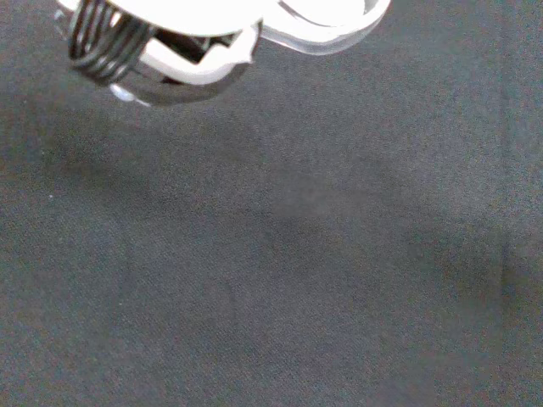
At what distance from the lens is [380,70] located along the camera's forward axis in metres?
0.213

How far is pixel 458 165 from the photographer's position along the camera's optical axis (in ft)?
0.658

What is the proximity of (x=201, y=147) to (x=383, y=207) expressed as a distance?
0.221ft

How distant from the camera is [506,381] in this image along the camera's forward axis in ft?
0.548

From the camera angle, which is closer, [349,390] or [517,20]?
[349,390]

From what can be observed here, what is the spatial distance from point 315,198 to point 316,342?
4.9 cm

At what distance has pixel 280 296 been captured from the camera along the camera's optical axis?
16.2cm

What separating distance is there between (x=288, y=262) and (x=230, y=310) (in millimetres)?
25

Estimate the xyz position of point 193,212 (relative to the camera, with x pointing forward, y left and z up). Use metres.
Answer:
(0.168, 0.026, -0.003)

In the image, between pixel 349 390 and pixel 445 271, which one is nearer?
pixel 349 390

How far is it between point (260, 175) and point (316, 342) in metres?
0.059

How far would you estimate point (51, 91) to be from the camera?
17.5 centimetres

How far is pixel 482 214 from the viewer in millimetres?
193

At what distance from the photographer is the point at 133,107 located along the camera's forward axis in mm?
179

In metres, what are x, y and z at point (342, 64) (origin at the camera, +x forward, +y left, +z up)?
(0.210, -0.028, 0.056)

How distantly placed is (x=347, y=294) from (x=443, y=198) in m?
0.056

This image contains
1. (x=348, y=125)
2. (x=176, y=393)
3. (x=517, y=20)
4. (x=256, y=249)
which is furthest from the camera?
(x=517, y=20)

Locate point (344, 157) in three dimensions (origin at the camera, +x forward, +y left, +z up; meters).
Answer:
(0.190, -0.026, 0.017)

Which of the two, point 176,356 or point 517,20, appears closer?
point 176,356

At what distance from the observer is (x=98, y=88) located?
0.180 metres

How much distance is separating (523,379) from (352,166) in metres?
0.090

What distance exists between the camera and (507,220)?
7.66 inches

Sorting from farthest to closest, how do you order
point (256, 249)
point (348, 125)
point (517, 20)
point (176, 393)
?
point (517, 20) > point (348, 125) > point (256, 249) > point (176, 393)
